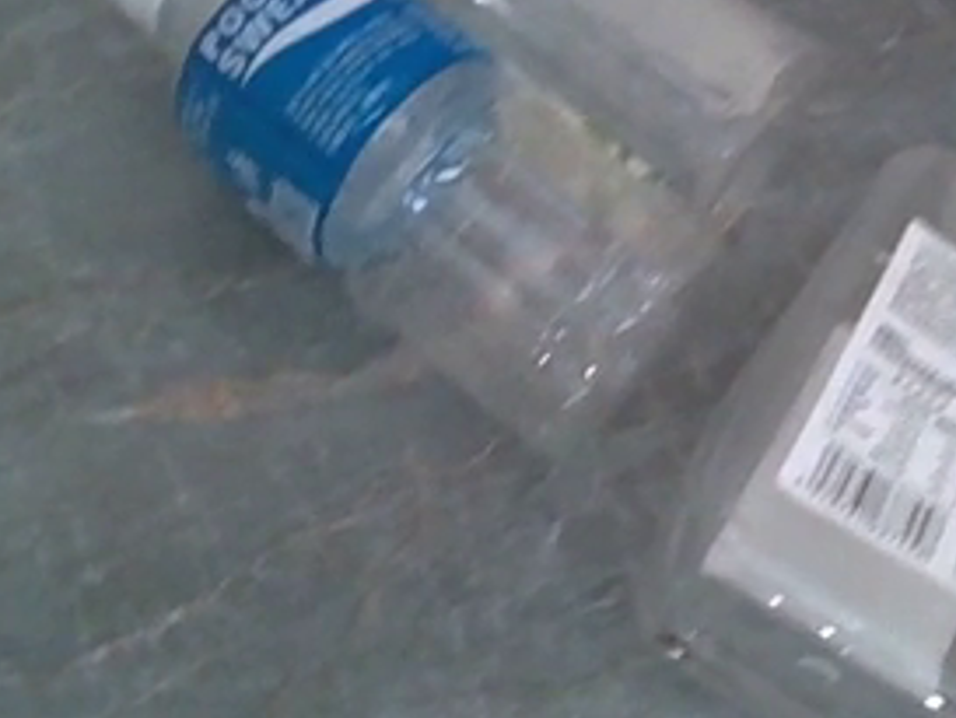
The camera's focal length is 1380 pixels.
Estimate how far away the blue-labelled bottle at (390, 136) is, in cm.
30.8
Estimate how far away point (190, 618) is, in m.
0.284
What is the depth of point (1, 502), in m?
0.286
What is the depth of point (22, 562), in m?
0.280
